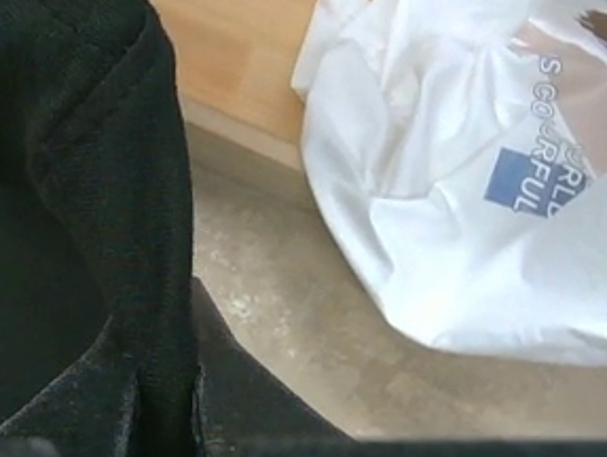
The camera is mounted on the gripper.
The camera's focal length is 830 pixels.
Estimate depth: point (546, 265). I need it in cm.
45.4 cm
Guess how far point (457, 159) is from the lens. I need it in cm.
50.6 cm
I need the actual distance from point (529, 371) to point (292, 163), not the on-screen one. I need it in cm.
20.5 cm
